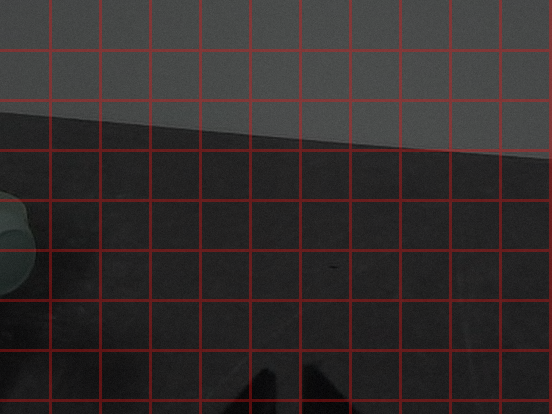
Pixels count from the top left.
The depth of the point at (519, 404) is 0.35 meters.
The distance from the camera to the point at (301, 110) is 0.72 meters.
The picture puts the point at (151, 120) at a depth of 0.73 meters.
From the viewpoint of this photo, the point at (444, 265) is 0.49 meters away.
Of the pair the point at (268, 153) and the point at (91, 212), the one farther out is the point at (268, 153).
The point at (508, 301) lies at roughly 0.45 meters from the camera.
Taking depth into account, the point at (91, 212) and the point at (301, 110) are 0.29 meters apart.
